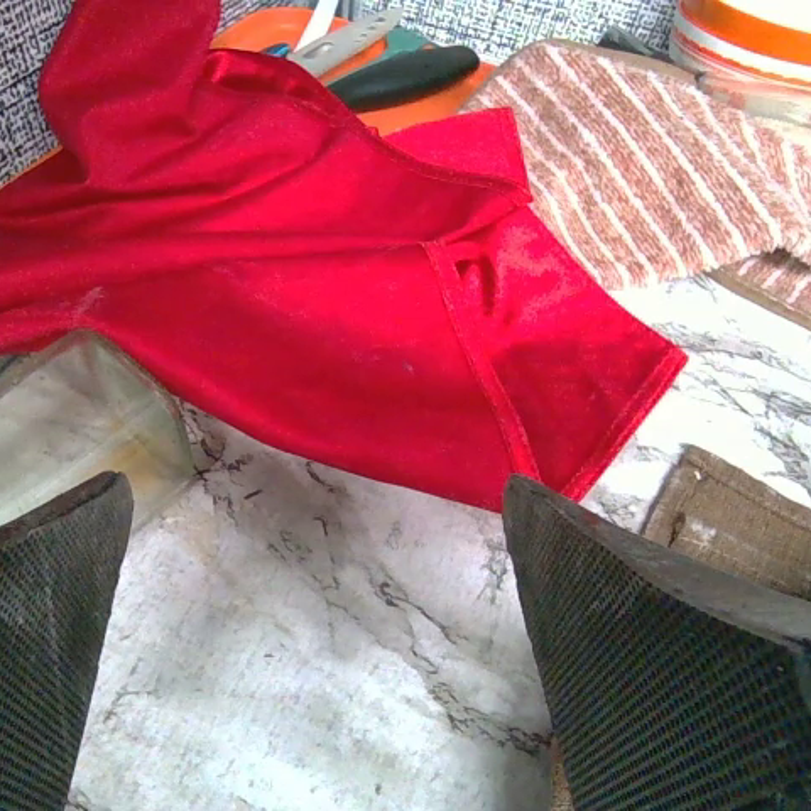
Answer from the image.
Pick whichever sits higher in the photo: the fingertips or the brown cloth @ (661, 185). The brown cloth @ (661, 185).
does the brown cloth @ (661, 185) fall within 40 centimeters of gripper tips Yes.
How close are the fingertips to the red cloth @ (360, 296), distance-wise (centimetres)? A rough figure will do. About 10 centimeters.
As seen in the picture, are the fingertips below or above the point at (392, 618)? Above.
